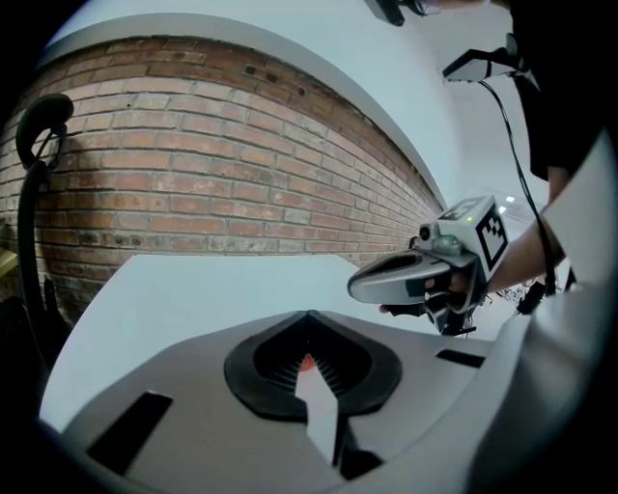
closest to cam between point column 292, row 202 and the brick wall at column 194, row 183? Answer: The brick wall at column 194, row 183, by the look of it.
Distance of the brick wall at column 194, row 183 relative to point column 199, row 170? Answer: Roughly 0.041 m in a straight line.
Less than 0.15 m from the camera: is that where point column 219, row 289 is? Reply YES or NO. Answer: NO
